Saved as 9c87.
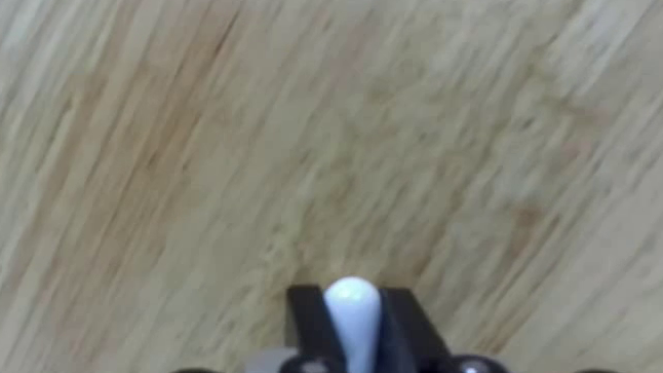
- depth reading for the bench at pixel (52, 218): 6.3 in
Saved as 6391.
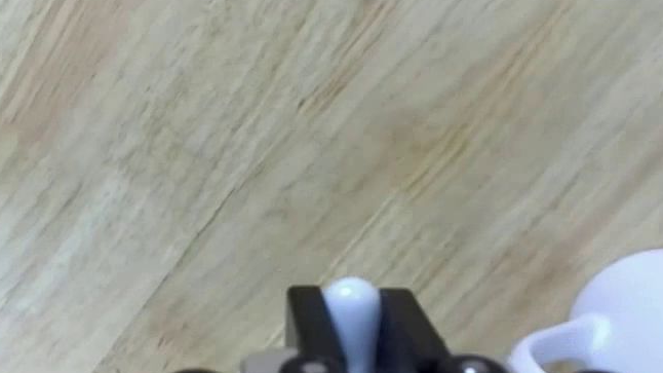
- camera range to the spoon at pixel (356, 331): 6.3 in
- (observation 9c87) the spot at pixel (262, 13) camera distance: 6.1 in
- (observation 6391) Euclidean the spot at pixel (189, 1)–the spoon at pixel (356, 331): 6.6 in
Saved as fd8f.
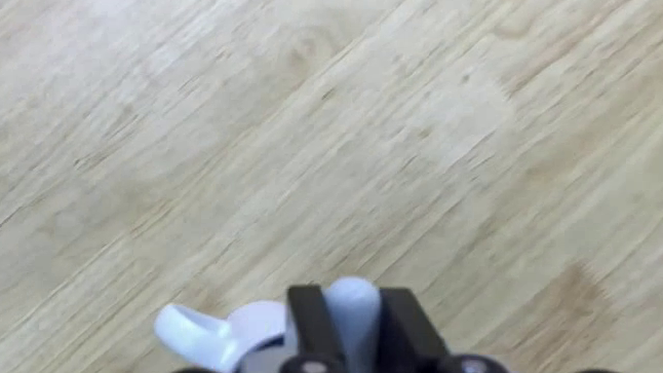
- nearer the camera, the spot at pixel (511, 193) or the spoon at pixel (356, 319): the spoon at pixel (356, 319)
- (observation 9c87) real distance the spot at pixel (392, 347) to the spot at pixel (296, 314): 0.8 in
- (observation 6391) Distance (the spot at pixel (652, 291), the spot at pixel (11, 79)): 9.9 in
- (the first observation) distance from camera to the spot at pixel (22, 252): 6.3 in
